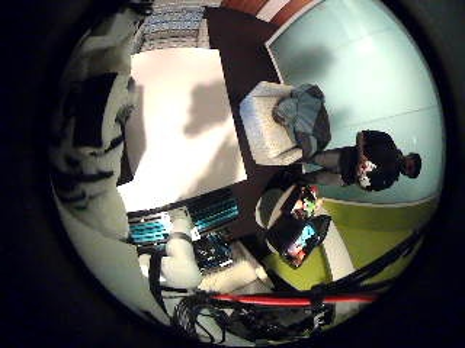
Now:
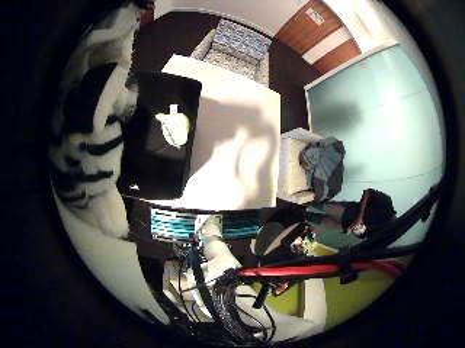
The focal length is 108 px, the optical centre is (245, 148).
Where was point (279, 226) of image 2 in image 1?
[277, 193]
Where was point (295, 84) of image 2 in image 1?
[253, 44]
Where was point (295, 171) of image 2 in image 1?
[273, 131]
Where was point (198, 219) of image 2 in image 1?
[163, 218]
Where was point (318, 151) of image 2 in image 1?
[293, 102]
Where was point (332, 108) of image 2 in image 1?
[299, 56]
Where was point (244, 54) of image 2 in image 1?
[180, 30]
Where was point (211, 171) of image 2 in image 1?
[150, 162]
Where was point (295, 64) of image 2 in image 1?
[250, 25]
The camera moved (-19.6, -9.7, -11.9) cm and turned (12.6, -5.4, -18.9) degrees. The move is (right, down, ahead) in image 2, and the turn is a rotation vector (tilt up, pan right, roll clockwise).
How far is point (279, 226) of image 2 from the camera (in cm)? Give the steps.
Same point in image 1: (277, 193)
Lens distortion: too large to triangulate
Estimated depth: about 145.8 cm
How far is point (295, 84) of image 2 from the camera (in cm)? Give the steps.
Same point in image 1: (253, 44)
Lens distortion: too large to triangulate
Estimated depth: about 236.8 cm
